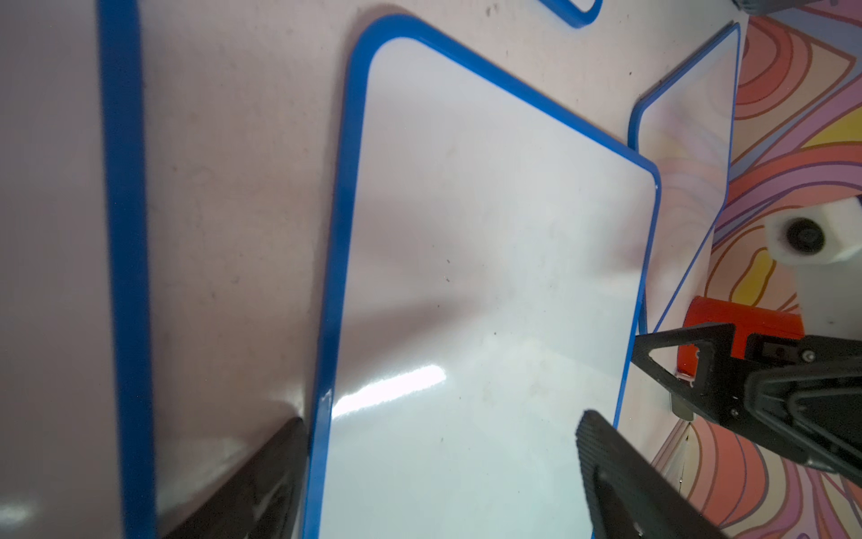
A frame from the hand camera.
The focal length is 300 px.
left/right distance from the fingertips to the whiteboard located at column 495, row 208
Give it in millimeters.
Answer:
right by 28
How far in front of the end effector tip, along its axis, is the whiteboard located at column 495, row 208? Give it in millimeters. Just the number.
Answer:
69
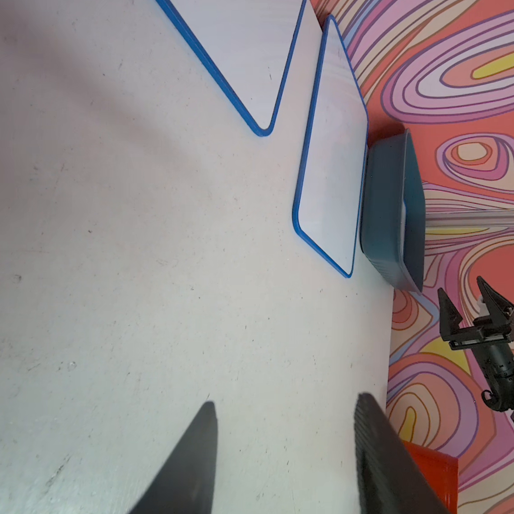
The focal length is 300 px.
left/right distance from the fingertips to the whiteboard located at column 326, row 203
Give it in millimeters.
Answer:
right by 68
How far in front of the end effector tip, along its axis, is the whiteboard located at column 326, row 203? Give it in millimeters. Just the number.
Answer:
323
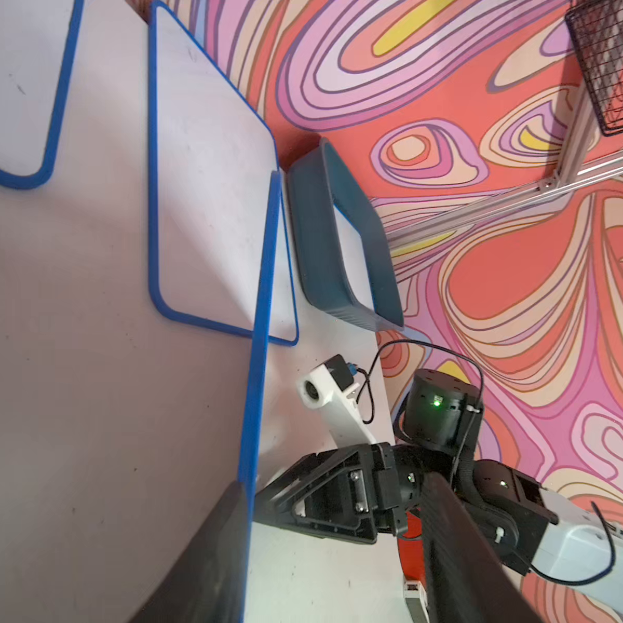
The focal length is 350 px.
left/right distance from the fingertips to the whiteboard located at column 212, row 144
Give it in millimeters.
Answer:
left by 115
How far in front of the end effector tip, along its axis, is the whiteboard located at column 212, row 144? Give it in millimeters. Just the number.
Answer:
331
